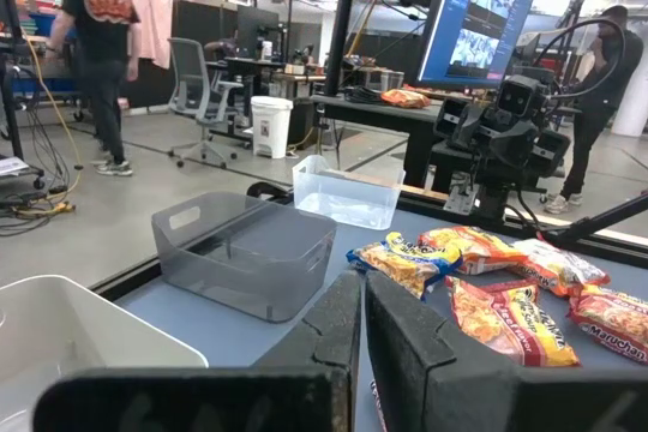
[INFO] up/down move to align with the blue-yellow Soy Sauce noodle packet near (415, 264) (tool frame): down 166 millimetres
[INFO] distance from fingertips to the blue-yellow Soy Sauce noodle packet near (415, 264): 398 millimetres
